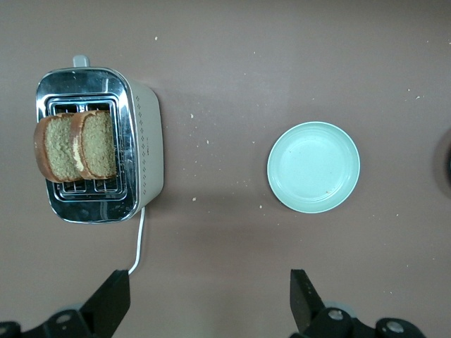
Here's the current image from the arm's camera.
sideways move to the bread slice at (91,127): Left by 19.1 centimetres.
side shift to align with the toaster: Left by 21.4 centimetres.
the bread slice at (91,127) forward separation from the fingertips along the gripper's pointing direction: 24.7 centimetres.
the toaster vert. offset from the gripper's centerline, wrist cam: Up by 16.7 centimetres.
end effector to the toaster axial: 26.4 centimetres.
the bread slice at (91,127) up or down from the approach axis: Up.
